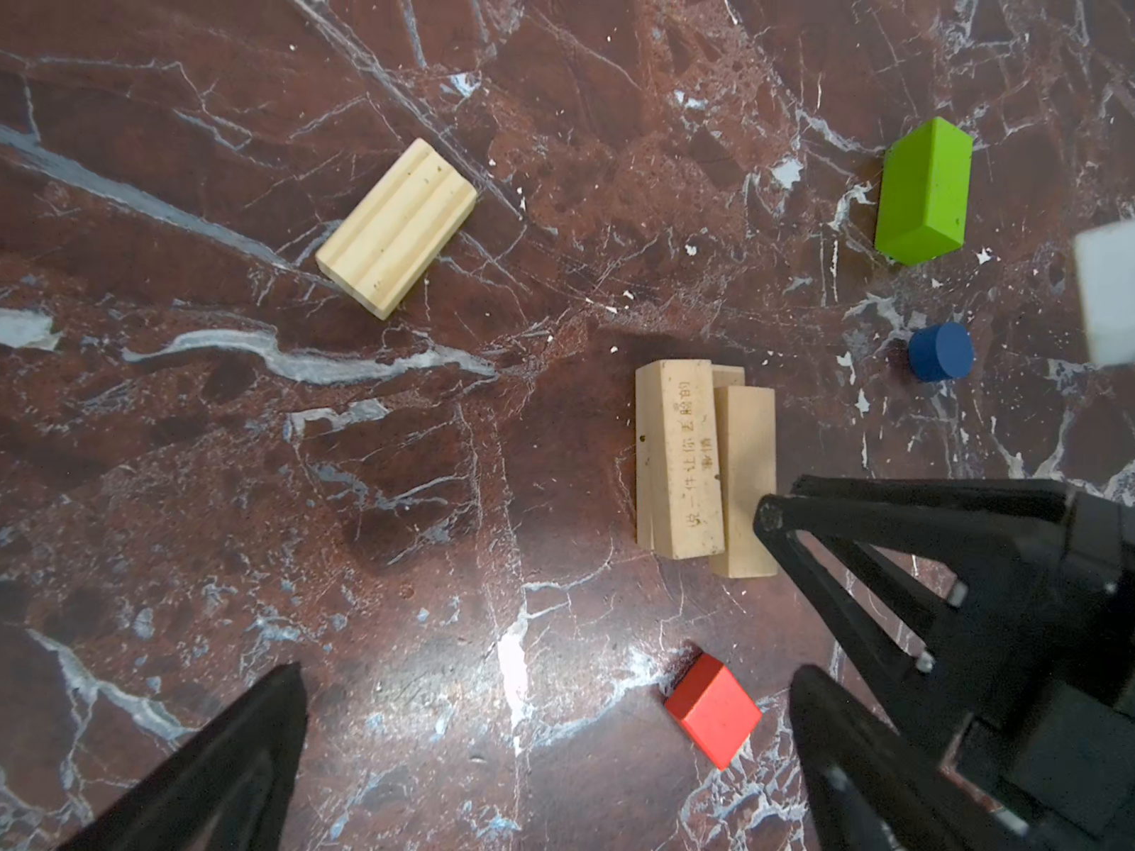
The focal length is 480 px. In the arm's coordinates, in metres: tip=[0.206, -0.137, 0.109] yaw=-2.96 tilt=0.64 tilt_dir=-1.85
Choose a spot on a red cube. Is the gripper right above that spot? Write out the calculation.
Red cube: pixel (713, 711)
Where the gripper would land: (464, 585)
Gap right in the image ≈ 0.106 m
Gap up in the image ≈ -0.054 m
Image right, in the arm's axes = (cos(yaw), sin(yaw)) = (cos(-2.96), sin(-2.96)) = (-0.984, -0.181)
Image up, in the arm's axes = (-sin(yaw), cos(yaw)) = (0.181, -0.984)
Move = gap right × image right + gap up × image up = 0.106 × (-0.984, -0.181) + (-0.054) × (0.181, -0.984) = (-0.114, 0.034) m
New position = tip + move = (0.206, -0.137) + (-0.114, 0.034) = (0.092, -0.103) m
Length of the move = √((-0.114)² + 0.034²) = 0.119 m
Lined up (within 0.02 m)? 0.119 ≥ 0.02, so no
